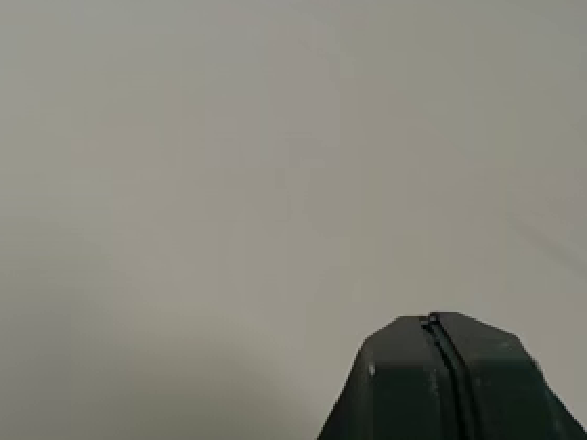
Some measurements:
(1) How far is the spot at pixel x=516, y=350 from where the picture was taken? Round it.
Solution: 0.08 m
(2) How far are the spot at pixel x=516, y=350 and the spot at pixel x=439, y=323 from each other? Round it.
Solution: 0.01 m
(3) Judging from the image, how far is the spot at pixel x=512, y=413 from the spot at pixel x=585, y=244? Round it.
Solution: 0.18 m
